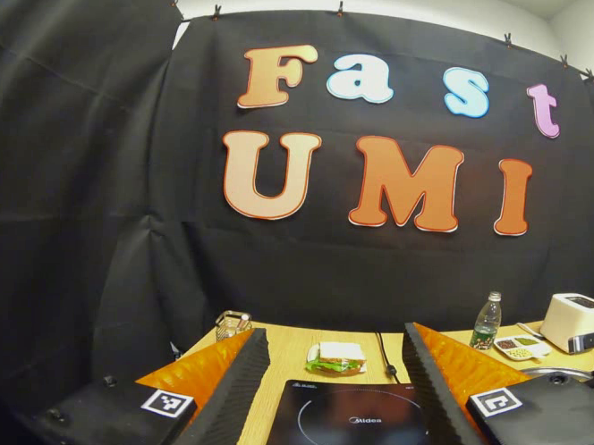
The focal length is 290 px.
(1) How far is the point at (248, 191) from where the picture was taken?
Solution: Roughly 85.6 cm.
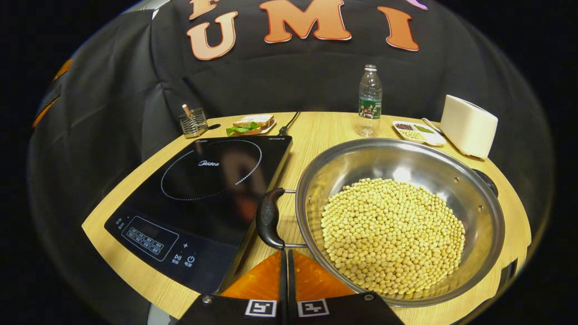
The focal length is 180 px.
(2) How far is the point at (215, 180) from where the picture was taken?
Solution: Roughly 24.1 cm.
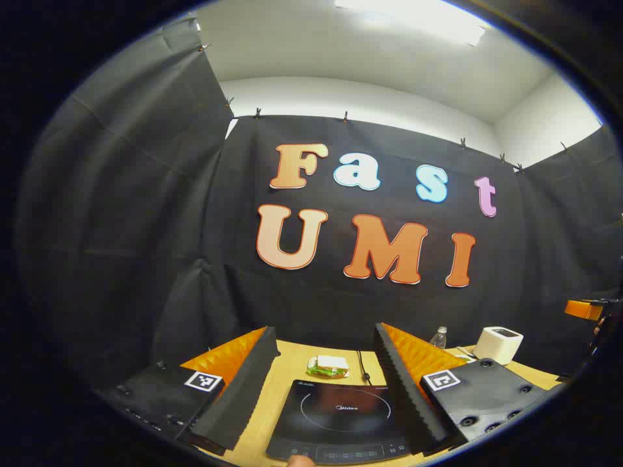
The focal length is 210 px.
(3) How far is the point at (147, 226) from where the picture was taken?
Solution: Roughly 56.6 cm.
